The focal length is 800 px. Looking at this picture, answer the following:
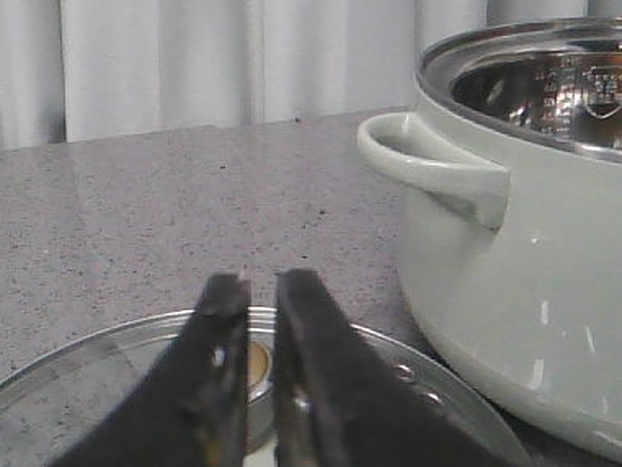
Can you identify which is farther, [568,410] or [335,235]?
[335,235]

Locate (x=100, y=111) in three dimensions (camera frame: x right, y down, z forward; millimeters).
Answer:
(-182, -104, 678)

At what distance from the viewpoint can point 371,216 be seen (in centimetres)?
55.6

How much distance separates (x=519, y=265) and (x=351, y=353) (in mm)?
227

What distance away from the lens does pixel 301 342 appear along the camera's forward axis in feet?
0.30

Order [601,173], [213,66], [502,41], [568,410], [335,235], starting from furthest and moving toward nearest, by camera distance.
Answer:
[213,66] → [335,235] → [502,41] → [568,410] → [601,173]

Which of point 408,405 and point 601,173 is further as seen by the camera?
point 601,173

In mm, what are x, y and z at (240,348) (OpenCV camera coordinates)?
(-8, 13, 92)

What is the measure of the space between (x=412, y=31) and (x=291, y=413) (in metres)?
0.69

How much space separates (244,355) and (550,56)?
40.1 cm

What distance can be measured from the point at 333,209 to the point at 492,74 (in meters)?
0.16

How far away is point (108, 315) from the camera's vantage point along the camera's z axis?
1.444ft

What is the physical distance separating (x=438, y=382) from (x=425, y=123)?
120 millimetres

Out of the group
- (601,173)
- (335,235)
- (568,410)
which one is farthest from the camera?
(335,235)

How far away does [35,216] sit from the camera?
1.810 ft

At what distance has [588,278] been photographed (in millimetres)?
288

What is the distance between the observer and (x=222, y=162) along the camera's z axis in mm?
640

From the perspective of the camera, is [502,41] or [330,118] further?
[330,118]

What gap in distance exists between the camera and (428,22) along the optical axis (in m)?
0.75

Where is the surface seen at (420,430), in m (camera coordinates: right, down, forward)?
(0.010, 0.017, 0.075)

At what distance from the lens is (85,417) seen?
1.203 ft

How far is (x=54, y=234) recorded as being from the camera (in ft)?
1.73

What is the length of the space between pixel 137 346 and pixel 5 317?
0.08 m
